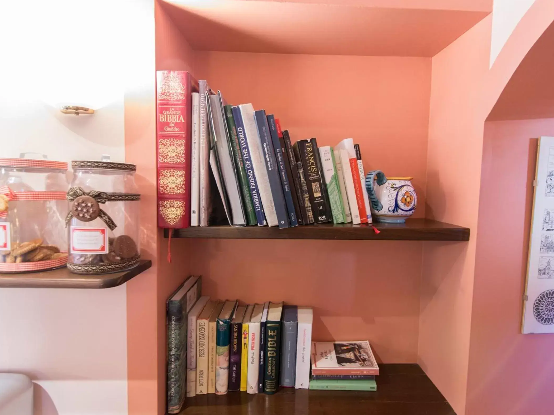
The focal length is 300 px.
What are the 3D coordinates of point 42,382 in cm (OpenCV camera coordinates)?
(-64, 48, 87)

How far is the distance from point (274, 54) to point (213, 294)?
2.88ft

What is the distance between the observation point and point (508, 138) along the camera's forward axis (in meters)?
0.77

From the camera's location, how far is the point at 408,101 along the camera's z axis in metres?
1.04

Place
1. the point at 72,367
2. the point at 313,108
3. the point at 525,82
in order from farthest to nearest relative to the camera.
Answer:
the point at 313,108
the point at 72,367
the point at 525,82

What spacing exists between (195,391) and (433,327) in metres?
0.79

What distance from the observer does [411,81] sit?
40.7 inches

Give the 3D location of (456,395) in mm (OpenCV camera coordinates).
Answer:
(520, 545, 840)

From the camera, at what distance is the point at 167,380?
34.8 inches

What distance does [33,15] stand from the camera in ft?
2.74

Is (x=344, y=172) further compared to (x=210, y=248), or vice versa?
(x=210, y=248)

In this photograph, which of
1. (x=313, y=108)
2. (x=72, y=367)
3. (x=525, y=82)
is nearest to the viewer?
(x=525, y=82)

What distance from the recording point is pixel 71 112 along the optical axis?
2.69 ft

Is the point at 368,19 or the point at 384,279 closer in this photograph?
the point at 368,19

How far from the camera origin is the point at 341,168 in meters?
0.86

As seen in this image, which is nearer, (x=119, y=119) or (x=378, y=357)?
(x=119, y=119)

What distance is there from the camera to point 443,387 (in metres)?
0.92

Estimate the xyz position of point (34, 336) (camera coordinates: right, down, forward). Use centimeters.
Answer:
(-65, 35, 86)

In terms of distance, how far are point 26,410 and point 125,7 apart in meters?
1.07

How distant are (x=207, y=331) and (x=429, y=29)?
1099 mm

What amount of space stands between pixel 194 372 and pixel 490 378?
856 millimetres

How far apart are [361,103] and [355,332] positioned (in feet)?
2.74

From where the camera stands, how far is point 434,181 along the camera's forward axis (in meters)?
1.00
